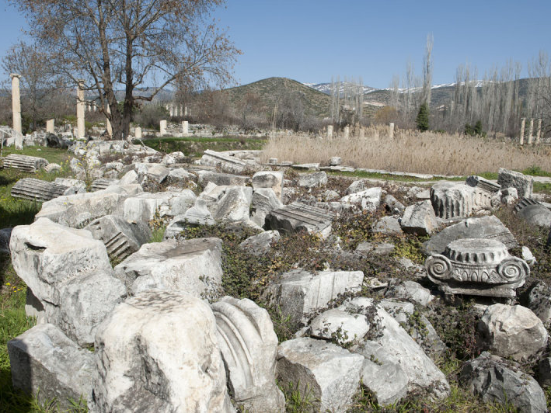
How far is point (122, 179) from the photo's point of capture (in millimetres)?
9113

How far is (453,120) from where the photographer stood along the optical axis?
42.5 m

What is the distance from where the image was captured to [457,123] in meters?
40.1

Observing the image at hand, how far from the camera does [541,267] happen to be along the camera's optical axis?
5.06m

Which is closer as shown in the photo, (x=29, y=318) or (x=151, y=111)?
(x=29, y=318)

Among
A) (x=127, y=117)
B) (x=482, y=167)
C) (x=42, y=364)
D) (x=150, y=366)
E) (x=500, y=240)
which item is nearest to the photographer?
(x=150, y=366)

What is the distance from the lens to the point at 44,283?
12.0ft

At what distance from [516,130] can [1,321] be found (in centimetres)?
4584

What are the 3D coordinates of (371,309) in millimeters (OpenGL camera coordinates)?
(792, -848, -3694)

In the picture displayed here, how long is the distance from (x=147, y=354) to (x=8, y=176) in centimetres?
1102

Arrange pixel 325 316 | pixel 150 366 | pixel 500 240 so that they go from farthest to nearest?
pixel 500 240, pixel 325 316, pixel 150 366

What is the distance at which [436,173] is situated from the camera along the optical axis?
1201 cm

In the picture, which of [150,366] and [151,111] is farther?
[151,111]

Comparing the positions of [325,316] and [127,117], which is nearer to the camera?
[325,316]

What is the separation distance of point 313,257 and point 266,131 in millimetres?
29879

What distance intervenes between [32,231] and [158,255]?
1.22m

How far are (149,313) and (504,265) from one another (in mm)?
3665

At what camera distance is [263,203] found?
6845mm

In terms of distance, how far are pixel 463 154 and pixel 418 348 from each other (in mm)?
10033

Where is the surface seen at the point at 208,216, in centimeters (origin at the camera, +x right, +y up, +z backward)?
(-86, -14, -575)

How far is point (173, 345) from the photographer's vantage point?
78.7 inches

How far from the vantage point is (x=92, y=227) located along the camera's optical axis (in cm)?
555

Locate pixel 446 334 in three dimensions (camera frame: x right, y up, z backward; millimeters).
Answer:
(1584, -1185, -4177)
